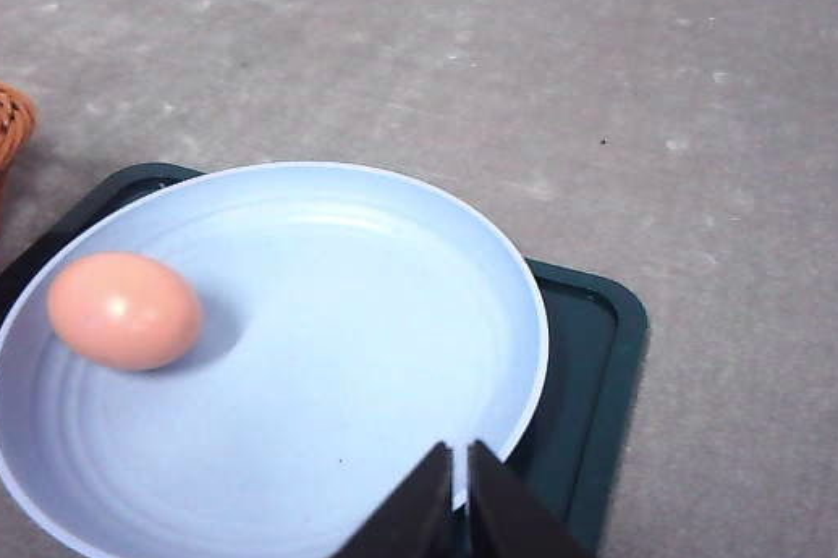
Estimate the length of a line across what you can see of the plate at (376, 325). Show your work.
Physical span ≈ 19.5 cm
Edges: (20, 505), (494, 226)
Span in the image = sqrt((494 - 20)^2 + (505 - 226)^2) = 550 px
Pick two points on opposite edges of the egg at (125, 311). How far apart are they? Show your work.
Physical span ≈ 4.4 cm
Edges: (125, 253), (125, 369)
Span in the image = 369 - 253 = 116 px
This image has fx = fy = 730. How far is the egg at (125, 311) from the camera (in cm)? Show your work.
Distance = focal length * physical span / span in the image = 730 * 4.4 / 116 = 27.7 cm
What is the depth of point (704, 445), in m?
0.278
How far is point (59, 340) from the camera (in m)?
0.276
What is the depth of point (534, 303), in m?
0.281
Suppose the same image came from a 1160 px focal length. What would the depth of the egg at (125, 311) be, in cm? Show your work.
Distance = focal length * physical span / span in the image = 1160 * 4.4 / 116 = 44.0 cm
